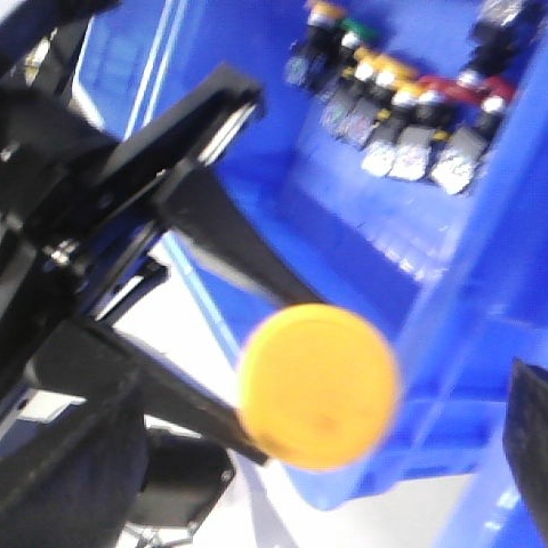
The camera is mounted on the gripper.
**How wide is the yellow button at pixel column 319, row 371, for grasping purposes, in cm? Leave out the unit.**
3.4

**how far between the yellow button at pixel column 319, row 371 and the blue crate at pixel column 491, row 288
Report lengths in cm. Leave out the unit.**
10.4

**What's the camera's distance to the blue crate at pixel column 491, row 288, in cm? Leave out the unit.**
19.9

